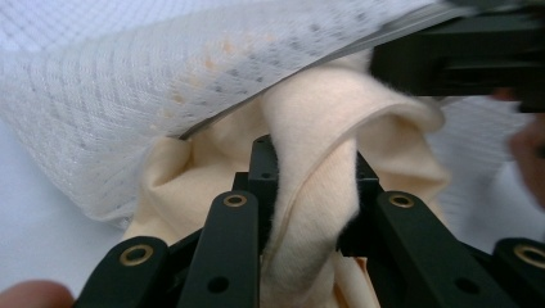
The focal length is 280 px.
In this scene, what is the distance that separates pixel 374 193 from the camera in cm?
8.2

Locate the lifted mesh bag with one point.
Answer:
(129, 96)

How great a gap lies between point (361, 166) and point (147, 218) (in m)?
0.09

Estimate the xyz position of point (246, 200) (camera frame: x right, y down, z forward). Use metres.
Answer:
(-0.007, 0.013, 0.076)

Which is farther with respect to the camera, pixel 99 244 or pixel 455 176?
pixel 455 176

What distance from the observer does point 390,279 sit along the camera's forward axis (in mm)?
69

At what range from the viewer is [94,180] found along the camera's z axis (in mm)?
127

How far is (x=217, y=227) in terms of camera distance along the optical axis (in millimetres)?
65

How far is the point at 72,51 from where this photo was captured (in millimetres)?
163

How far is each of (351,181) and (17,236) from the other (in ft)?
0.47

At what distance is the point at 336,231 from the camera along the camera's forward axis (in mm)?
75

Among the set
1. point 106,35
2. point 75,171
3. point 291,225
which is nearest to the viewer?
point 291,225

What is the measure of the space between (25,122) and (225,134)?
9.3 centimetres

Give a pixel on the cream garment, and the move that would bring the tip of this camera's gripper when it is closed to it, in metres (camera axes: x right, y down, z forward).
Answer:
(320, 127), offset (0.004, -0.010, -0.030)

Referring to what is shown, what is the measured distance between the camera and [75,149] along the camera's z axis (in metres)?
0.13

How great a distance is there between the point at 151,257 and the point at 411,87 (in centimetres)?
9.7

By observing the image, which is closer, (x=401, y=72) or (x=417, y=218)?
(x=417, y=218)

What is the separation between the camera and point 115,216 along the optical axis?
0.13 metres

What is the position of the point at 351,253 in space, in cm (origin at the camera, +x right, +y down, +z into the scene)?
(2.3, 2.9, 8.2)
